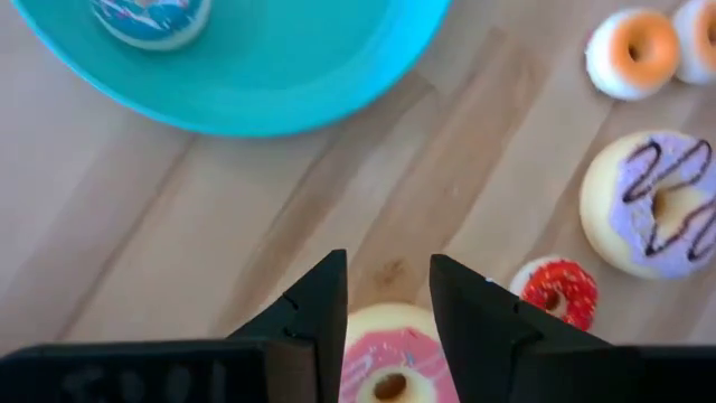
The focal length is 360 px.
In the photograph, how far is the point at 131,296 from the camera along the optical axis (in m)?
0.17

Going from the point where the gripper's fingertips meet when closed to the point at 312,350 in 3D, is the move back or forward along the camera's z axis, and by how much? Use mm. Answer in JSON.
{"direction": "back", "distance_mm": 52}

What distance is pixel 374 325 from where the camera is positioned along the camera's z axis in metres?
0.17

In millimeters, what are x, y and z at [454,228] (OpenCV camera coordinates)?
(51, 13, 196)

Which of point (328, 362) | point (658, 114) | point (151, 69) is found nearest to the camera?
point (328, 362)

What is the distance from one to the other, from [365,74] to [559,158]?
0.12 m

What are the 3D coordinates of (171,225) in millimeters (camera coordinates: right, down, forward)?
(-91, 10, 173)

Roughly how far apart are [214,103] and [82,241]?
0.291ft

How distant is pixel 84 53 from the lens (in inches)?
5.73

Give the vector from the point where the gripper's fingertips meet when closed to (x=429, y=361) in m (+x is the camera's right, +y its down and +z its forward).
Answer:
(0.021, 0.053, 0.057)

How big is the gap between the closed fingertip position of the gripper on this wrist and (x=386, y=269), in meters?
0.08

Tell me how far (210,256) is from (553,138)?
0.20 meters

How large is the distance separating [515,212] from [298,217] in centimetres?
11.9

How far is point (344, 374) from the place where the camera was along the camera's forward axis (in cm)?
16.2

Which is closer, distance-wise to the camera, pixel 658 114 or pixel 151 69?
pixel 151 69

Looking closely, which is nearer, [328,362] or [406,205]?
[328,362]

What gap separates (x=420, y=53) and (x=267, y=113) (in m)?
0.08

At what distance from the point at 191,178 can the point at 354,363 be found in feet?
0.38

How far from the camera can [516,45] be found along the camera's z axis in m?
0.20

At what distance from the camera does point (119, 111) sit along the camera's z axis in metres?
0.17

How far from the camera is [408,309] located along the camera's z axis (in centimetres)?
17.8

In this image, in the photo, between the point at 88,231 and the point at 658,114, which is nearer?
the point at 88,231

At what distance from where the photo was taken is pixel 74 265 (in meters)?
0.17

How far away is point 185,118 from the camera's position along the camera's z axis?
15.4 centimetres

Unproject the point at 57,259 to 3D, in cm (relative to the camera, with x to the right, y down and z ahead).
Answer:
(-14.0, 2.5, 16.5)

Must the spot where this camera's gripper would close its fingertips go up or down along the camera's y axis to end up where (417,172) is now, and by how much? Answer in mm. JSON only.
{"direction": "up", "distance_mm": 36}

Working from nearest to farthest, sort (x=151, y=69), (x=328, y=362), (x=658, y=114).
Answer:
1. (x=328, y=362)
2. (x=151, y=69)
3. (x=658, y=114)
